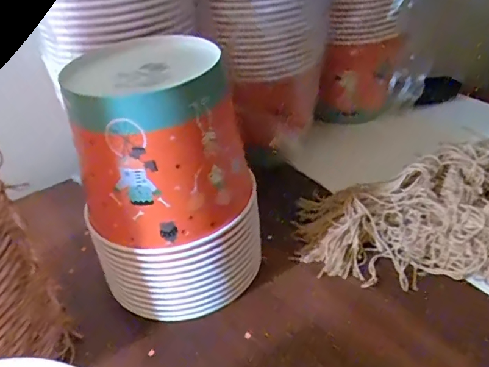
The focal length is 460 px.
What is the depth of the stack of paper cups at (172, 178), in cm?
41.5
